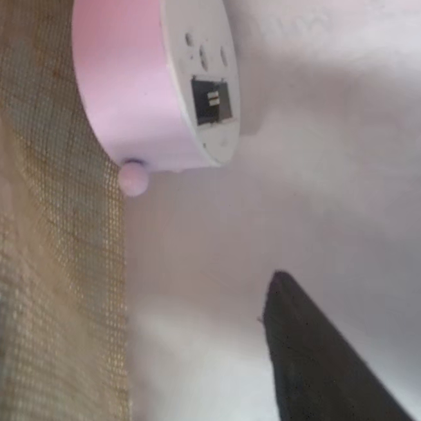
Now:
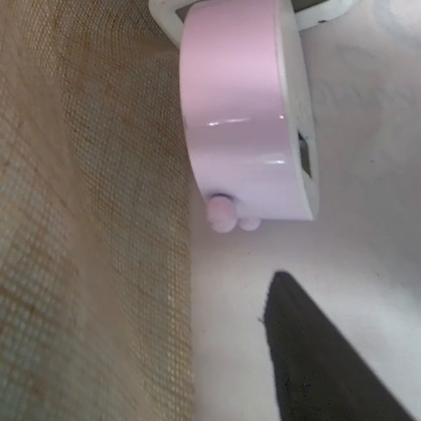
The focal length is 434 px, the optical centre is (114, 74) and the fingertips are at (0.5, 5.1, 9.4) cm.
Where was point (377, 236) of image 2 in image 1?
[293, 159]
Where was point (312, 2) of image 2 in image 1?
out of view
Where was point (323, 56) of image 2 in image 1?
out of view
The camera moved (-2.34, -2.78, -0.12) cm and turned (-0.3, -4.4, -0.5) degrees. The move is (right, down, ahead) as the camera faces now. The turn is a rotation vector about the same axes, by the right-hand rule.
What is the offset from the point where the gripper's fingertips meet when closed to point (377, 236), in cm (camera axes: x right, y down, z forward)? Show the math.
Same point in image 1: (293, 159)
Lens distortion: small
Corrected for the turn = (293, 159) rotated by (0.3, 4.4, 0.5) degrees = (332, 161)
Parallax in y = 161 - 236 = -75 px
Pixels from centre = 161 - 74 = 87 px
Depth = (focal length * move down - pixels from centre * move ahead) / parallax = (434 * (-2.78) - 87 * (-0.12)) / (-75) = (-1206.52 - (-10.44)) / (-75) = -1196.08 / (-75) = 15.9 cm
Right of the camera: about 9.6 cm
Down from the camera: about 5.6 cm
Offset = (right, down, depth) - fingertips = (9.6, 5.6, 15.9) - (0.5, 5.1, 9.4) = (9.1, 0.5, 6.5) cm
Would the fingertips close on that exact spot? no
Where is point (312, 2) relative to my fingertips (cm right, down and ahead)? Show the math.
Same point in image 1: out of view, so can't triangulate
Depth: about 20.0 cm
Right of the camera: about 9.2 cm
Down from the camera: about -3.1 cm
Offset = (right, down, depth) - fingertips = (9.2, -3.1, 20.0) - (0.5, 5.1, 9.4) = (8.7, -8.2, 10.6) cm
Would the fingertips close on that exact spot? no
